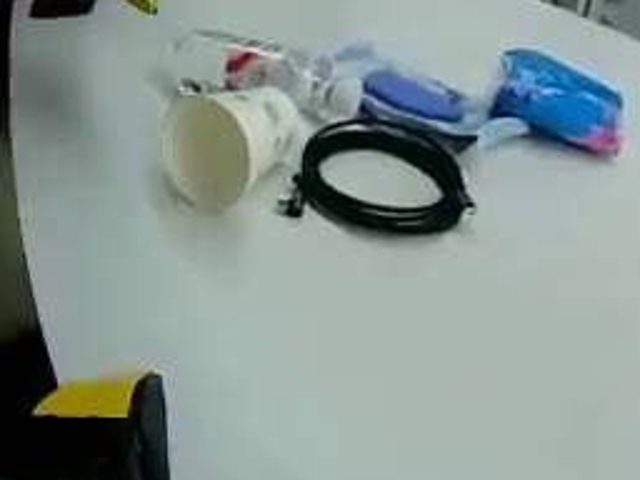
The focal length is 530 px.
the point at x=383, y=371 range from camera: 9.9 inches
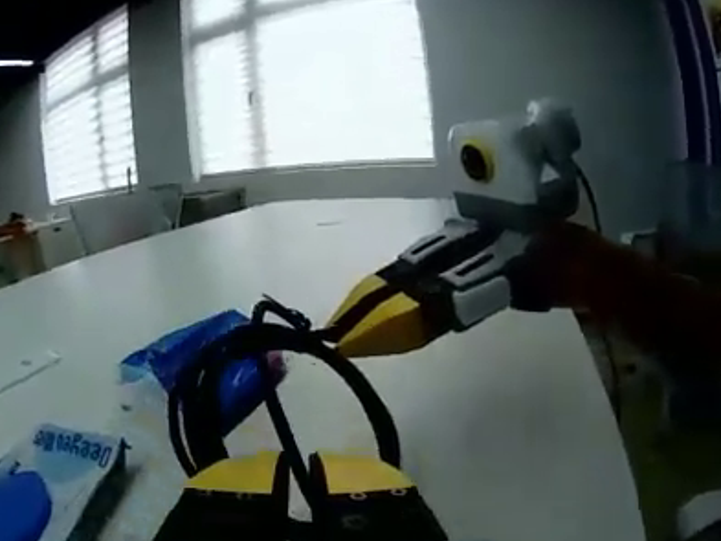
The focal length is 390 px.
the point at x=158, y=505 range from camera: 7.3 inches
